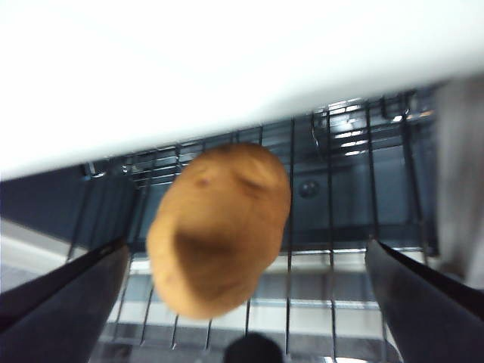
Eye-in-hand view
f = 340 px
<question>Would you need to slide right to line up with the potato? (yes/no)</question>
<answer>No</answer>
